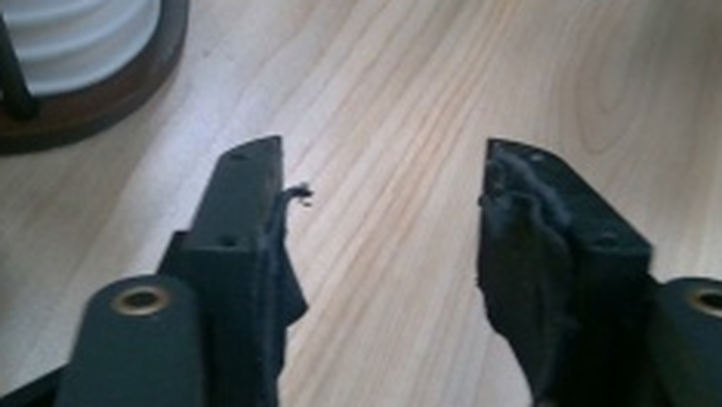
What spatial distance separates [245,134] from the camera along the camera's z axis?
0.675 feet

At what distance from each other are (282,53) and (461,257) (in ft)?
0.293

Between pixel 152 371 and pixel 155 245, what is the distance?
12.5 centimetres

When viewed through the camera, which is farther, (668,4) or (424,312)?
(668,4)

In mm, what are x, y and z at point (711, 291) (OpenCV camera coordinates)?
(38, 10, 76)

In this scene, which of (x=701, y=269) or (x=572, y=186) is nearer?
(x=572, y=186)

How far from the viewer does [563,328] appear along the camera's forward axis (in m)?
0.082

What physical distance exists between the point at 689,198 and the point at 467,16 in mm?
103

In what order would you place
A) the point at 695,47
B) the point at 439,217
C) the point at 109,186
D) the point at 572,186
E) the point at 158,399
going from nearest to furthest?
the point at 158,399 → the point at 572,186 → the point at 109,186 → the point at 439,217 → the point at 695,47

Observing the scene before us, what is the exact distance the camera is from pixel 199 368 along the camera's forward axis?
6.5 centimetres

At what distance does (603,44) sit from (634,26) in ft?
0.072

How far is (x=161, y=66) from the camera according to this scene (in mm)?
198

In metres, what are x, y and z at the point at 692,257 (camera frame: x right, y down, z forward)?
(0.111, 0.018, 0.233)

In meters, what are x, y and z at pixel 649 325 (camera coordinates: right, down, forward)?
(0.032, 0.014, 0.077)

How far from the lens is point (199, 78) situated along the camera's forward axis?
8.27 inches

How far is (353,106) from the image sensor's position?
0.222 m

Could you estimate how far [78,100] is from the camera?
0.597 ft

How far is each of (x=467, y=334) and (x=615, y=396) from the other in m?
0.113

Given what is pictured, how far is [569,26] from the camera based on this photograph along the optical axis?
270 millimetres

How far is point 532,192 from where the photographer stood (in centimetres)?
9.5

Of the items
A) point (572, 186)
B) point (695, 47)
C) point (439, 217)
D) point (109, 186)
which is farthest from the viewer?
point (695, 47)

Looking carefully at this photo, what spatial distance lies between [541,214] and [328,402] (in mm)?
104

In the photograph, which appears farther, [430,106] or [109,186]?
[430,106]
